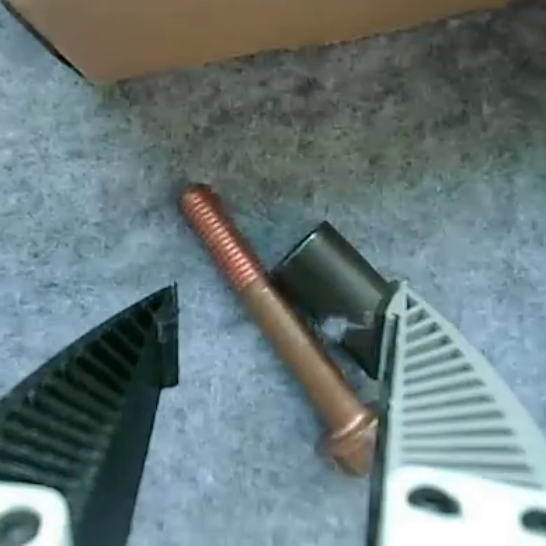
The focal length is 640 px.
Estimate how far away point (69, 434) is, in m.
0.09
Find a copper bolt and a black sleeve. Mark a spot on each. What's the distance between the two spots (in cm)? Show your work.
Copper bolt: at (254, 295), depth ~ 14.0 cm
Black sleeve: at (331, 277), depth ~ 13.4 cm
Gap across the image ~ 1.6 cm
Depth gap = 14.0 - 13.4 = 0.6 cm
Total distance = sqrt(gap across the image**2 + depth gap**2) = sqrt(1.6**2 + 0.6**2) = 1.7 cm
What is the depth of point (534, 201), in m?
0.14
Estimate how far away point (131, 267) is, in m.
0.15
